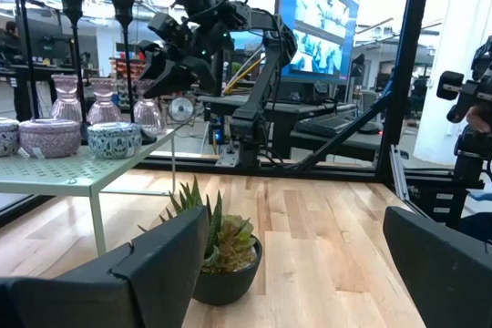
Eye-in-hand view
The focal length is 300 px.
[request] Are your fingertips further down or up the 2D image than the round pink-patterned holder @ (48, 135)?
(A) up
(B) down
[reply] B
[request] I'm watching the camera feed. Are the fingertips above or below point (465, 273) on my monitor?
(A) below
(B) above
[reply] B
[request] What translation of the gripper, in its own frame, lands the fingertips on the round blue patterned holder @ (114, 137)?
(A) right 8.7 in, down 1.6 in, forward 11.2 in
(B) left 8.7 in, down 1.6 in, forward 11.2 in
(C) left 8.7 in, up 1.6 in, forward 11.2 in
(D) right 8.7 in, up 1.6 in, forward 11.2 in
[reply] B
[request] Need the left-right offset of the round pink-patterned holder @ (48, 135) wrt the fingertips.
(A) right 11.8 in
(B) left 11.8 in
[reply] B
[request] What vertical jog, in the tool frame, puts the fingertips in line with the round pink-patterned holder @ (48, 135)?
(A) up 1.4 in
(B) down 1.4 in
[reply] B
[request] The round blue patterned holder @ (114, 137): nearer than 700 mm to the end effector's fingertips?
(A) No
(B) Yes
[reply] B
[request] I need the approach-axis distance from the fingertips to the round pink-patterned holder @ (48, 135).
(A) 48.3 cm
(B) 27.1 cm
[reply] B
